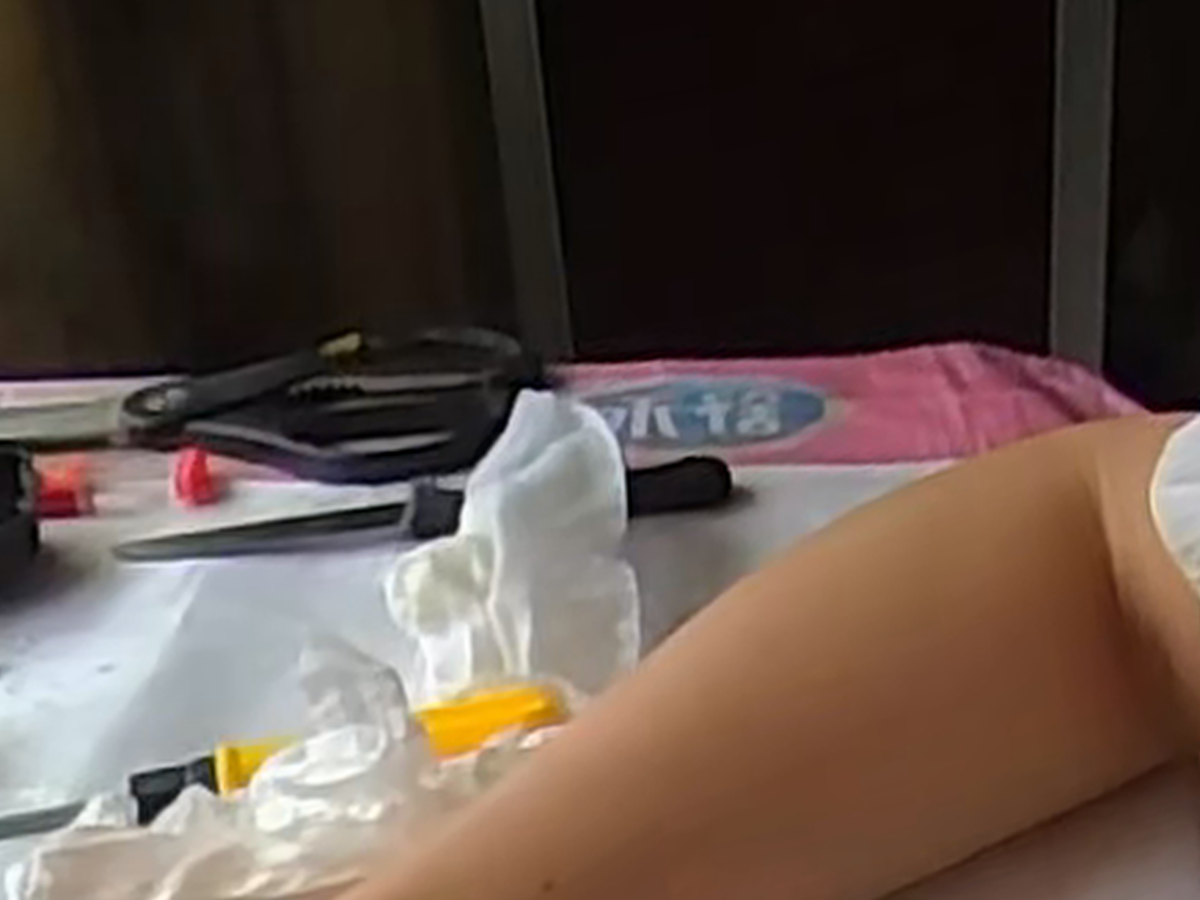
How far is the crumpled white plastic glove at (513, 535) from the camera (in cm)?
53.3
